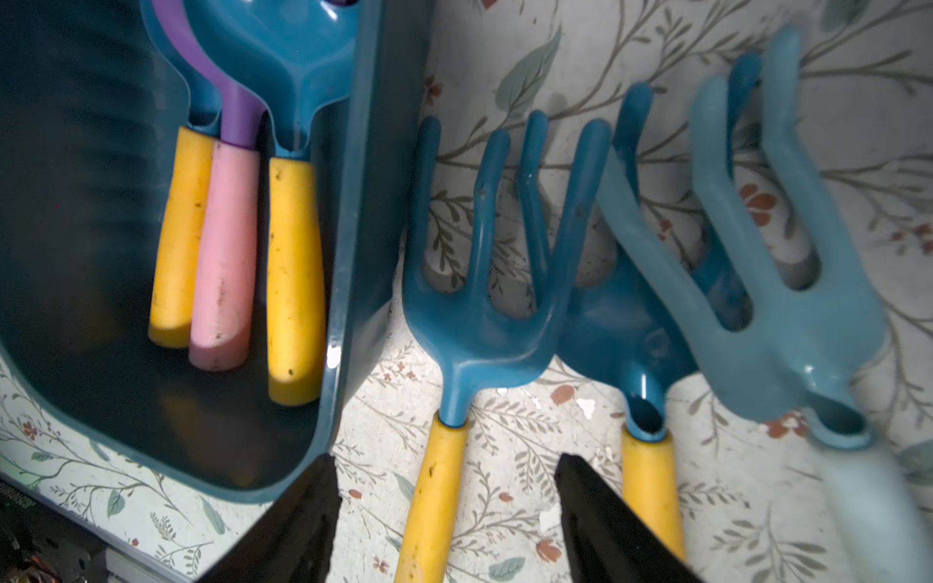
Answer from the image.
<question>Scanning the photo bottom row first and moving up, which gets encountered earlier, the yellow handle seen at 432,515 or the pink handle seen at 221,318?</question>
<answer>the yellow handle</answer>
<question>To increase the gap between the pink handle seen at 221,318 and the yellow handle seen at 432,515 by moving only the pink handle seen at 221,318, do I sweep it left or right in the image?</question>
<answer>left</answer>
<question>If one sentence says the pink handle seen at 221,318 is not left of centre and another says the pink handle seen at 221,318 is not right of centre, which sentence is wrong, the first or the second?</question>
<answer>the first</answer>
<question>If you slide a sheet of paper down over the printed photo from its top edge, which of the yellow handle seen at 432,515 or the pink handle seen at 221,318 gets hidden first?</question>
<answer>the pink handle</answer>
